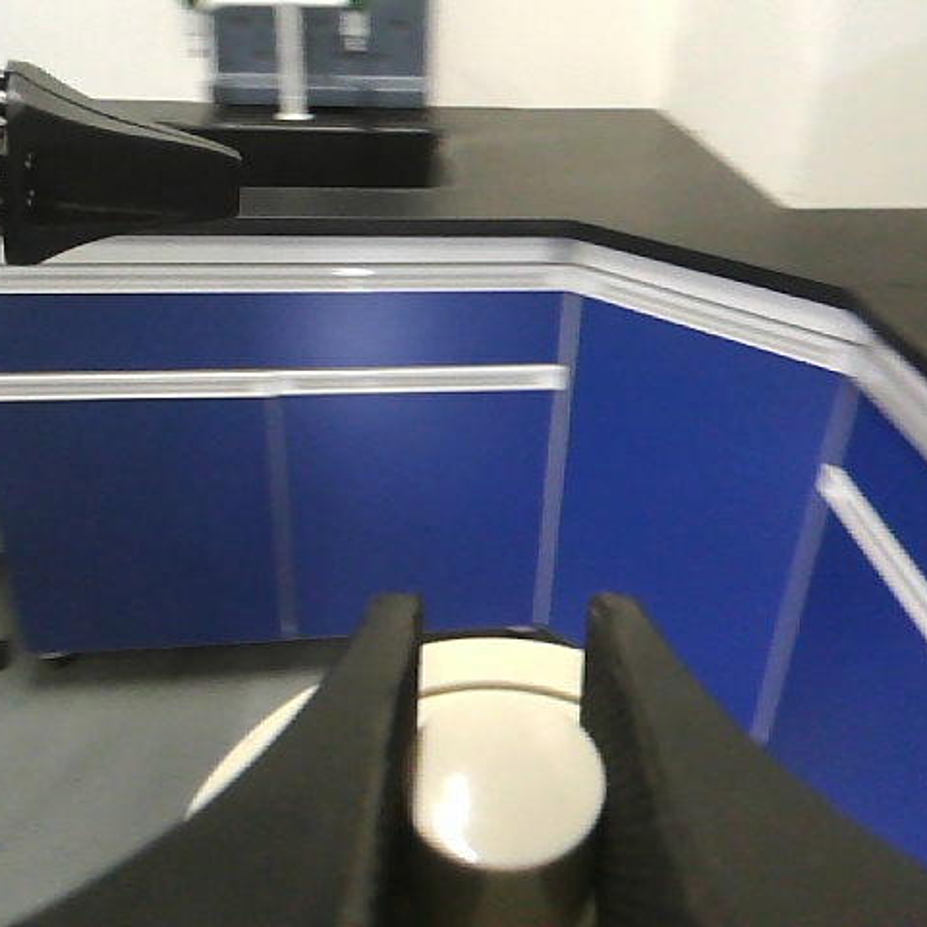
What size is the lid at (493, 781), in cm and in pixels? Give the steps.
Actual span ≈ 1.8 cm
Endpoints: (414, 781), (603, 781)
Span in pixels = 603 - 414 = 189 px
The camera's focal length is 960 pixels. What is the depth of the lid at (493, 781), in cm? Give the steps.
Depth = focal length * actual span / span in pixels = 960 * 1.8 / 189 = 9.1 cm
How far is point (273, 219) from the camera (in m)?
1.151
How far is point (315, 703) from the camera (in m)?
0.091
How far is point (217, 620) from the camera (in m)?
1.480
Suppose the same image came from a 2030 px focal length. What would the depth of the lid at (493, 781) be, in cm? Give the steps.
Depth = focal length * actual span / span in pixels = 2030 * 1.8 / 189 = 19.3 cm
